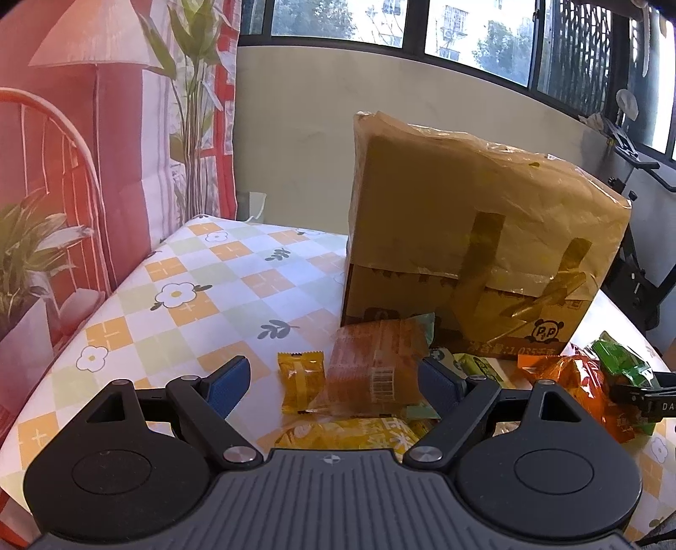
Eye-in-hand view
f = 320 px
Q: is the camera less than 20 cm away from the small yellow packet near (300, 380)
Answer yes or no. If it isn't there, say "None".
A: no
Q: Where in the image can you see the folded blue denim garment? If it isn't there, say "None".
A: None
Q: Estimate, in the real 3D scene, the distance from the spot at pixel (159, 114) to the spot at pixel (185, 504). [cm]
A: Somewhere around 57.2 cm.
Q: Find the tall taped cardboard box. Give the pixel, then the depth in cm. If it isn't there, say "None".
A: (464, 253), 26.4 cm
